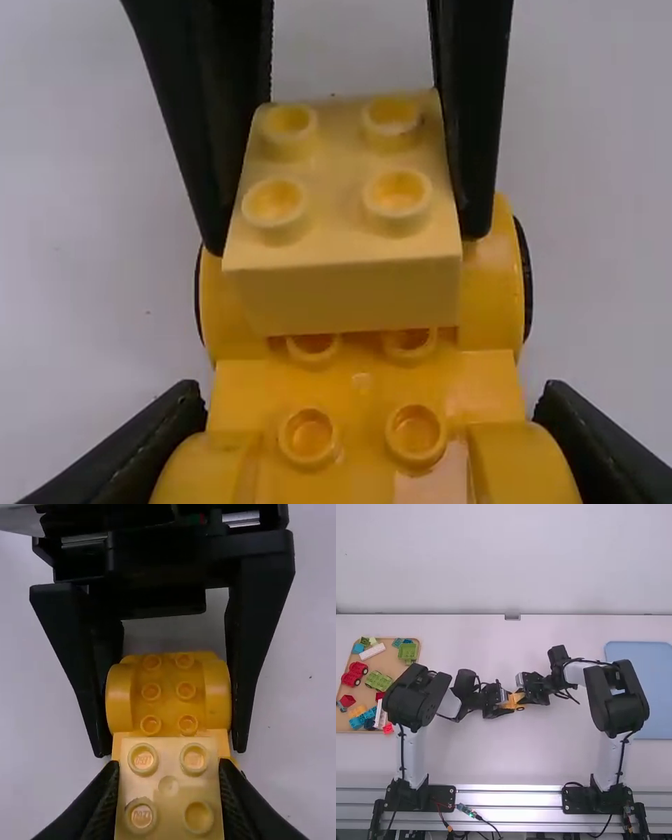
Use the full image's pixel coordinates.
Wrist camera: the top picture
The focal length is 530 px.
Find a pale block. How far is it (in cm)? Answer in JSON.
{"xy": [344, 287], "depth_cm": 7.7}
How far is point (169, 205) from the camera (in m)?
0.14
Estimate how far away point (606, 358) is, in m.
0.11
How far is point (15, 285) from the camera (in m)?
0.13
